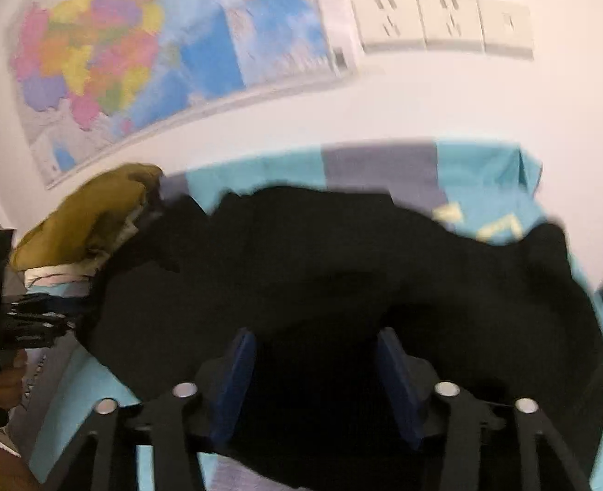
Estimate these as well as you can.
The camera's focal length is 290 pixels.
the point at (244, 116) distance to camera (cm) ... 43
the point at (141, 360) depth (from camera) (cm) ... 17
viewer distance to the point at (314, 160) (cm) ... 43
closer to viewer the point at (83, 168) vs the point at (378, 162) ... point at (378, 162)
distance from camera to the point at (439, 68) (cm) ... 31
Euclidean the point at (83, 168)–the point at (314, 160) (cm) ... 62
